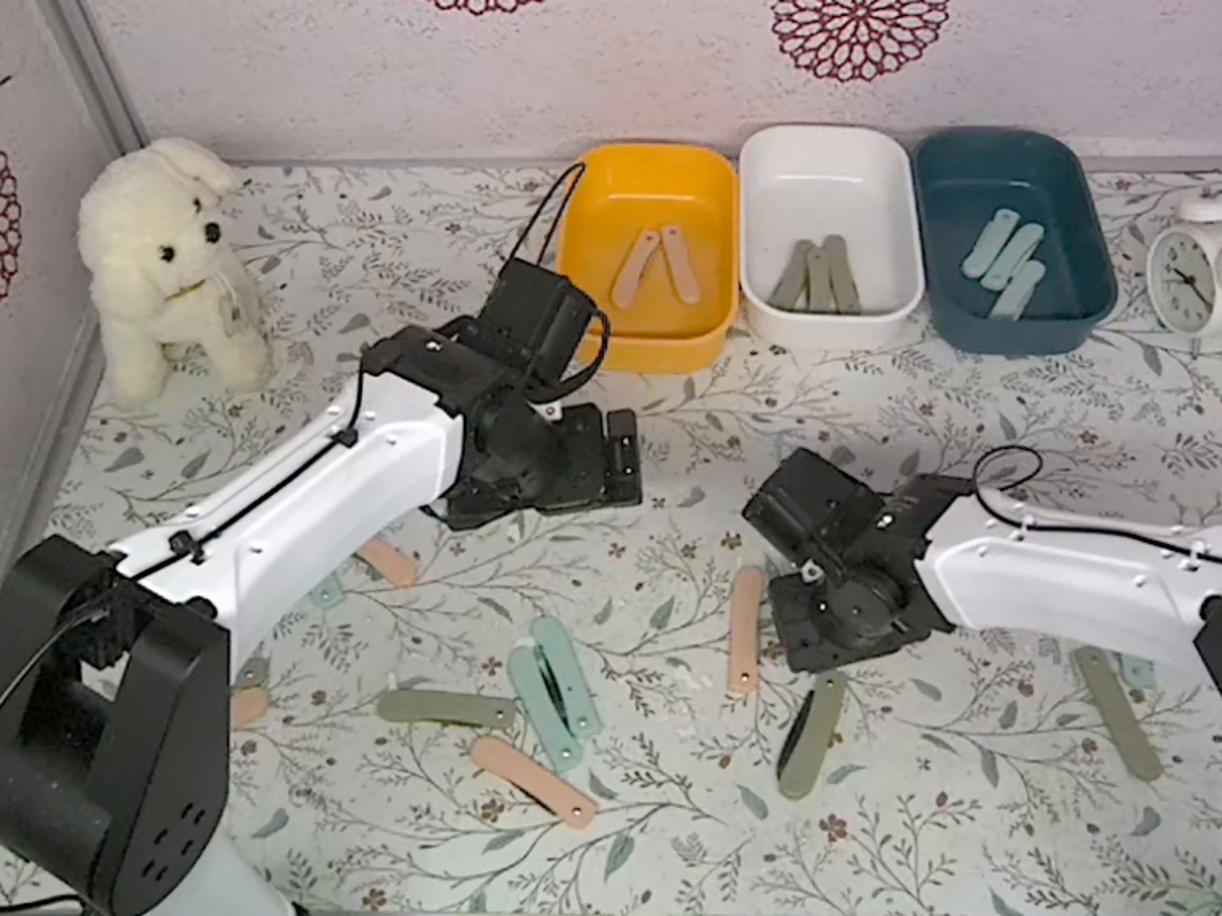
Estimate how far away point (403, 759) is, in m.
0.863
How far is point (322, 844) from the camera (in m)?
0.827
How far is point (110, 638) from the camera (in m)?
0.489
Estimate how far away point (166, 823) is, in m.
0.460
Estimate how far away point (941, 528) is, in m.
0.651
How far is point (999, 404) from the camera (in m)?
1.056
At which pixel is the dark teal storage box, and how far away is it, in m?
(968, 179), 1.191 m
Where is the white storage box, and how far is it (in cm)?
(809, 181), 121.7 cm
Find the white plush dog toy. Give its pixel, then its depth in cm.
(161, 269), 93.0 cm
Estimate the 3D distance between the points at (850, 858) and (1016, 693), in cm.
17.7
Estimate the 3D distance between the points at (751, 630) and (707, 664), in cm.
4.2
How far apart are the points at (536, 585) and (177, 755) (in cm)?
51.2
